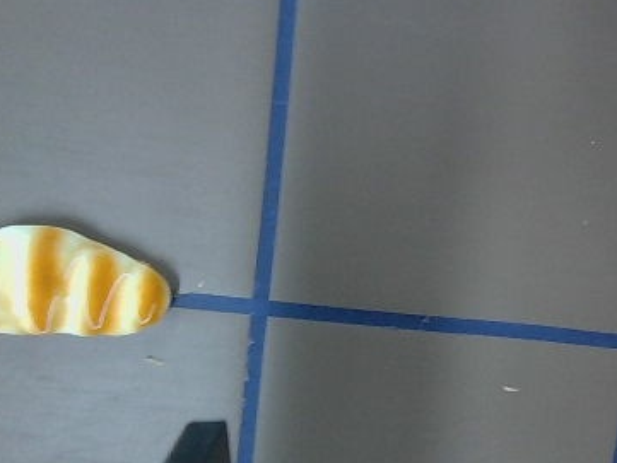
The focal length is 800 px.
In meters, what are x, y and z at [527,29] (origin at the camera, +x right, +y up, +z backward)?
(0.128, 0.119, -0.459)

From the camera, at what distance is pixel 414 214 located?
0.476m

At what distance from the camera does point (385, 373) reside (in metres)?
0.491

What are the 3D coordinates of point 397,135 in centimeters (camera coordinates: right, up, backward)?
(5.2, 5.6, -46.8)

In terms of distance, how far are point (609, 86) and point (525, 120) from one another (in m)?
0.055

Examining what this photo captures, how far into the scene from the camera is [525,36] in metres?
0.460

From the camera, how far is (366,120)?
1.532ft

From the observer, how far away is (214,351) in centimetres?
48.7

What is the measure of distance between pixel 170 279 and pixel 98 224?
0.050m

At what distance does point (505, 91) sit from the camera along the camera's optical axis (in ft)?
1.524

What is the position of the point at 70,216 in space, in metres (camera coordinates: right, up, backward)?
(-0.133, 0.009, -0.474)

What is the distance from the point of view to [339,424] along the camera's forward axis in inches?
19.51

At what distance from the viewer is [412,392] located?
49.3cm

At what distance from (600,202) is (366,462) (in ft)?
0.716

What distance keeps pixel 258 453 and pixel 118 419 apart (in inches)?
3.37

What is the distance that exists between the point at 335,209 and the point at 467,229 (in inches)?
3.17

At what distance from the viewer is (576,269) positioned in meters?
0.481

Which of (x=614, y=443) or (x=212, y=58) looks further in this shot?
(x=614, y=443)

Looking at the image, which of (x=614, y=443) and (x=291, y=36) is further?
(x=614, y=443)

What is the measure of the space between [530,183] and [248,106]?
0.567 feet
